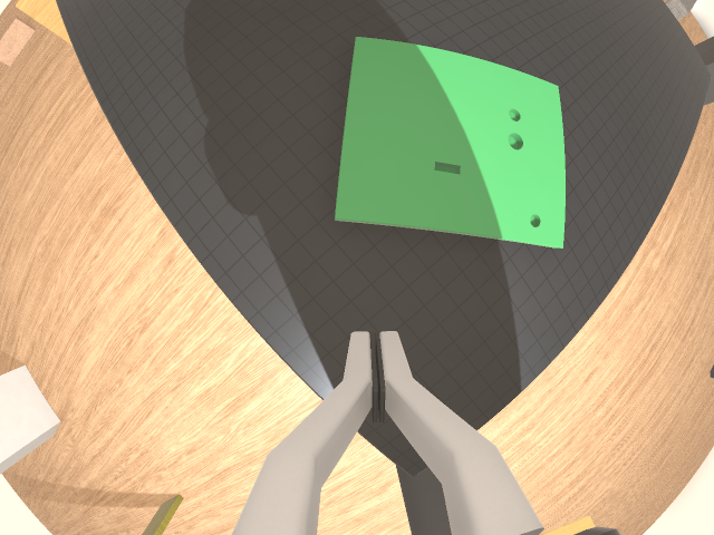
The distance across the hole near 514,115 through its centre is 1 cm.
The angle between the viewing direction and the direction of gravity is 5°.
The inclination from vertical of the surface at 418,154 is 90°.
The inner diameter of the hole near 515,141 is 1 cm.
